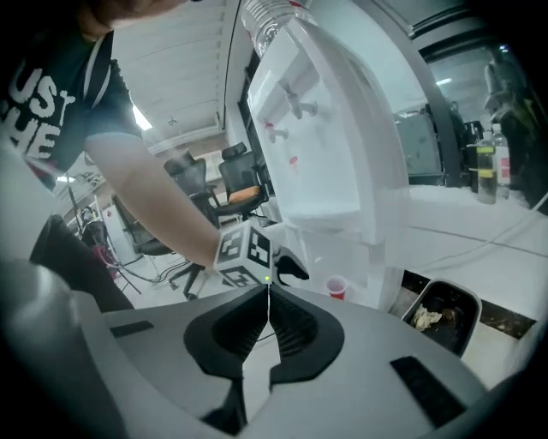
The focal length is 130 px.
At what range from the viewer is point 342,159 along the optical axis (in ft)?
0.633

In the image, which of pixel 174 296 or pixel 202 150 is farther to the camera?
pixel 202 150

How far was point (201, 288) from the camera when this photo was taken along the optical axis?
826 mm

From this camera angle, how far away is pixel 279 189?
0.384 meters

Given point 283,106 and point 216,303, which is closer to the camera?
point 216,303

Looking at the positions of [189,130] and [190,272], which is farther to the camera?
[189,130]

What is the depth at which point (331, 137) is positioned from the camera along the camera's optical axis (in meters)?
0.192

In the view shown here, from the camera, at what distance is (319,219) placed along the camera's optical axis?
25.1 centimetres

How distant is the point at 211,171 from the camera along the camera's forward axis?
297.8 cm

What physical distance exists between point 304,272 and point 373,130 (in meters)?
0.293

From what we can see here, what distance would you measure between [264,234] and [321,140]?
0.669ft

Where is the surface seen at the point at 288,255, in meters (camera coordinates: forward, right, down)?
(0.261, 0.031, 0.076)

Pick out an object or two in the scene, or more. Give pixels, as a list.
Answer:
- bottle [265,21]
- cup [337,289]

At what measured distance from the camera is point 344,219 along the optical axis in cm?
20.7

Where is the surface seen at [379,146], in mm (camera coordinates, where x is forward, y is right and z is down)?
(145, 159, -108)

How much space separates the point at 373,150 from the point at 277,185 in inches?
10.71

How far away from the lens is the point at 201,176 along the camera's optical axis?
1030mm

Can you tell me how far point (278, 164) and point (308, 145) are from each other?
0.411ft
